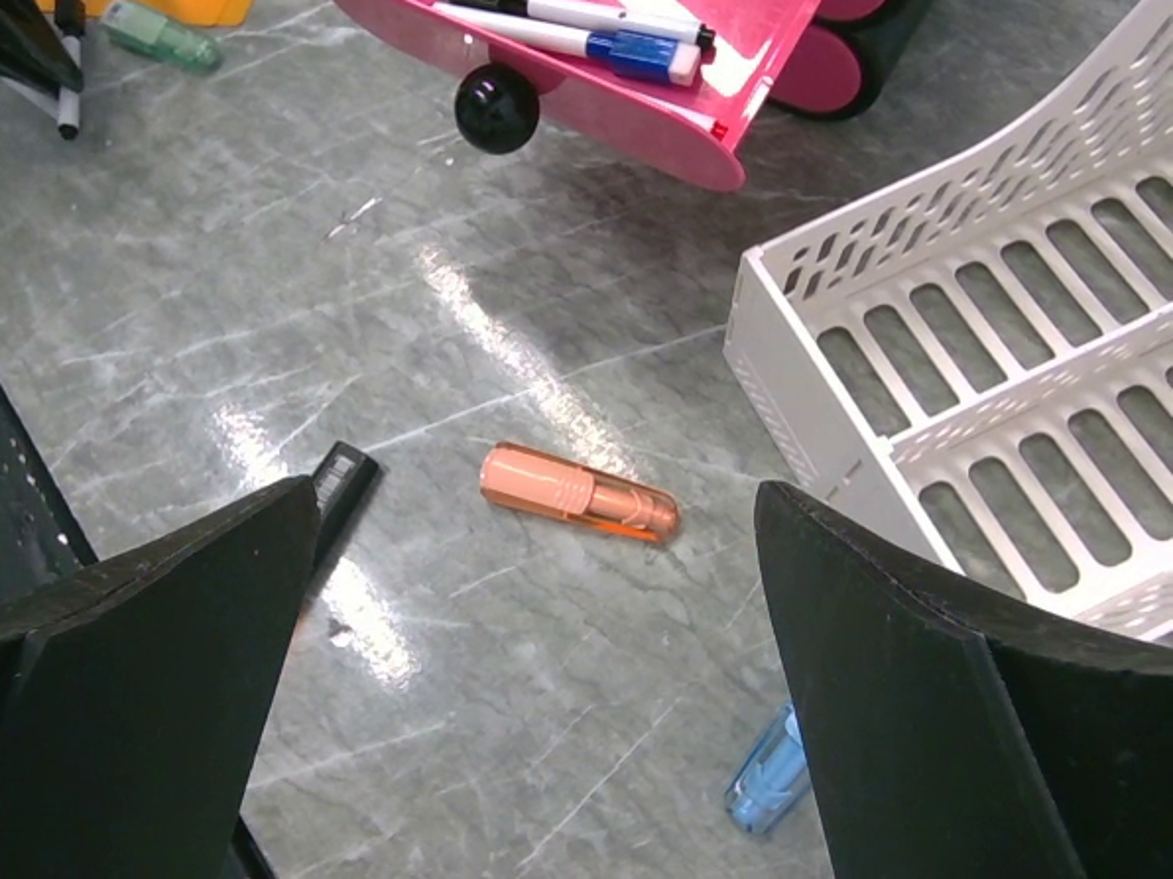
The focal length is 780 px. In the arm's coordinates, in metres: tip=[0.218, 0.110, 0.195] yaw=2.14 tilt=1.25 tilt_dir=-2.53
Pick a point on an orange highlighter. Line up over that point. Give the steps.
Orange highlighter: pixel (528, 480)
Spot straight below the gripper: (605, 610)
Gap right in the picture ~ -0.032 m
Gap up in the picture ~ 0.052 m
Picture right, in the arm's axes = (cos(yaw), sin(yaw)) = (cos(2.14), sin(2.14)) = (-0.539, 0.842)
Picture up, in the arm's axes = (-sin(yaw), cos(yaw)) = (-0.842, -0.539)
Move = gap right * picture right + gap up * picture up = -0.032 * (-0.539, 0.842) + 0.052 * (-0.842, -0.539) = (-0.027, -0.055) m
Goal = tip + move = (0.218, 0.110) + (-0.027, -0.055) = (0.191, 0.055) m
Distance to move = sqrt((-0.027)**2 + (-0.055)**2) = 0.061 m
Lined up before moving (within 0.02 m)? 0.061 >= 0.02, so no
